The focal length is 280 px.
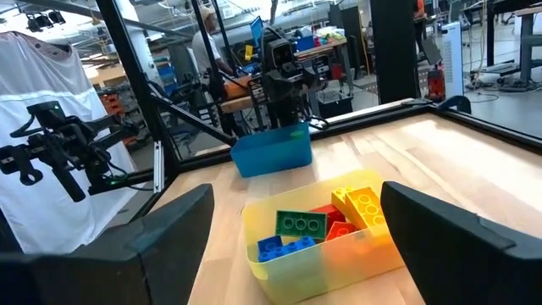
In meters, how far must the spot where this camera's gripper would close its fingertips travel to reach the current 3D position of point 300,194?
0.29

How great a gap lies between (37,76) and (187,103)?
1.21 m

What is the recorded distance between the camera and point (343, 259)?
11.10 inches

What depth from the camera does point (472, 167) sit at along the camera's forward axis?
1.386 feet

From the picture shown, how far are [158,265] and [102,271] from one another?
19 mm

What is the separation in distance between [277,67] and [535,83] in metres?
3.92

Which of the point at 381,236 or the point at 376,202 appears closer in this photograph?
the point at 381,236

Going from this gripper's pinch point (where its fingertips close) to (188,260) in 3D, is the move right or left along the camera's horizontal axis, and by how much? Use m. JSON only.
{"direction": "left", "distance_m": 0.035}

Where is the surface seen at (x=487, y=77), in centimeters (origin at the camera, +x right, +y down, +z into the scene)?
(283.2, -98.6, 354.3)

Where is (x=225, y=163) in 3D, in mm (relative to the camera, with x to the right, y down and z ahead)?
(-129, 31, 800)

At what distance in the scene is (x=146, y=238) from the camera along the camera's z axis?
0.208 feet

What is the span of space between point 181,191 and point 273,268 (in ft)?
1.55

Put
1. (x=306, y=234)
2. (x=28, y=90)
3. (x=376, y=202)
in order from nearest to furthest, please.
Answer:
(x=376, y=202)
(x=306, y=234)
(x=28, y=90)

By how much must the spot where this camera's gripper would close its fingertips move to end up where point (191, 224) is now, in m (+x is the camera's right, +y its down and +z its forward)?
(-0.034, 0.003, -0.026)

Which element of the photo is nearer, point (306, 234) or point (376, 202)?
point (376, 202)

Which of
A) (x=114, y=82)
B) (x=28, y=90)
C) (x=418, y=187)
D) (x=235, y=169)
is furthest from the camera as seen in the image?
(x=114, y=82)

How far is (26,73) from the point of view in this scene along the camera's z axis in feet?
6.76

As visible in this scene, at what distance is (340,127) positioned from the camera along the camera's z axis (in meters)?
0.76

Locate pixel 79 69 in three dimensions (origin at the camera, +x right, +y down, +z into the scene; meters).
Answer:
(-1.826, -0.795, 2.598)

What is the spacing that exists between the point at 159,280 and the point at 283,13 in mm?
4021

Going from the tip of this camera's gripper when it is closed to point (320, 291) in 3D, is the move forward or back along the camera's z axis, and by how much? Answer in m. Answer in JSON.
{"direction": "forward", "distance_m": 0.182}

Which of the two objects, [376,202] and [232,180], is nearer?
[376,202]

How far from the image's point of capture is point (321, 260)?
279 mm

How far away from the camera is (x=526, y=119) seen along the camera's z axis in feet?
8.19

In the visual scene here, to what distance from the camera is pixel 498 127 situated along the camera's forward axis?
1.638 feet

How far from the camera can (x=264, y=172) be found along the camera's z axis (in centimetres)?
64.5

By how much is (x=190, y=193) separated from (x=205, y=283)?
30.3 cm
